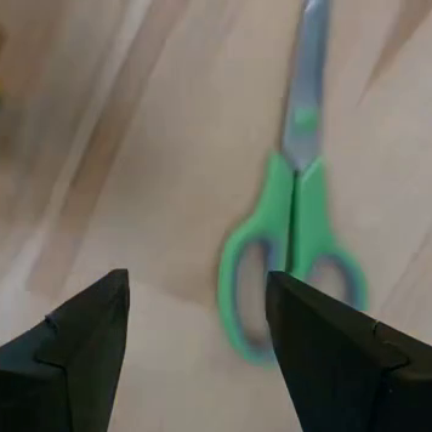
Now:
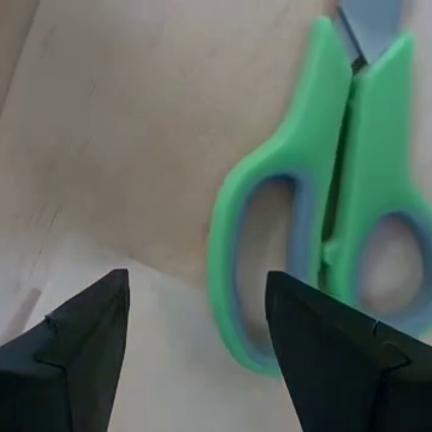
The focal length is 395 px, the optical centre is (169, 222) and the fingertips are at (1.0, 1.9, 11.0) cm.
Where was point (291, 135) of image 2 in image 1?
[262, 214]
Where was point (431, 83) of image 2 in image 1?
[339, 183]
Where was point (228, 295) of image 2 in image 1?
[235, 313]
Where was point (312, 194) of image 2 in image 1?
[279, 249]
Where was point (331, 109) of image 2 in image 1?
[284, 199]
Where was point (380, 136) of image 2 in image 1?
[313, 215]
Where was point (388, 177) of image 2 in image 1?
[320, 231]
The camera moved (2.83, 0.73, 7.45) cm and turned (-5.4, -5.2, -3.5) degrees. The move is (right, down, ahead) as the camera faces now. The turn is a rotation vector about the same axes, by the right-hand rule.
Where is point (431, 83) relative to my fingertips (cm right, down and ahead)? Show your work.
Same point in image 1: (339, 183)
Lens distortion: small
Without the rotation = (339, 183) rotated by (5.4, 5.2, 3.5) degrees = (389, 155)
Disparity in y = 155 - 83 = 72 px
Pixels from centre = 155 - 222 = -67 px
Depth = (focal length * move down - pixels from centre * move ahead) / disparity = (395 * 0.73 - (-67) * 7.45) / 72 = (288.35 - (-499.15)) / 72 = 787.5 / 72 = 10.9 cm
Right of the camera = (x - centre x) * depth / focal length = (431 - 169) * 10.9 / 395 = 7.2 cm
Down from the camera = (y - centre y) * depth / focal length = (83 - 222) * 10.9 / 395 = -3.8 cm
Offset = (right, down, depth) - fingertips = (7.2, -3.8, 10.9) - (1.0, 1.9, 11.0) = (6.2, -5.7, -0.1) cm
Is that point where the fingertips would close? no
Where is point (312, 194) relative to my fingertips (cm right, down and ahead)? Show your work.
Same point in image 1: (279, 249)
Lens distortion: small
Without the rotation = (279, 249) rotated by (5.4, 5.2, 3.5) degrees = (318, 220)
Disparity in y = 220 - 194 = 26 px
Pixels from centre = 220 - 222 = -2 px
Depth = (focal length * move down - pixels from centre * move ahead) / disparity = (395 * 0.73 - (-2) * 7.45) / 26 = (288.35 - (-14.9)) / 26 = 303.25 / 26 = 11.7 cm
Right of the camera = (x - centre x) * depth / focal length = (312 - 169) * 11.7 / 395 = 4.2 cm
Down from the camera = (y - centre y) * depth / focal length = (194 - 222) * 11.7 / 395 = -0.8 cm
Offset = (right, down, depth) - fingertips = (4.2, -0.8, 11.7) - (1.0, 1.9, 11.0) = (3.2, -2.7, 0.7) cm
Is that point where the fingertips would close? no
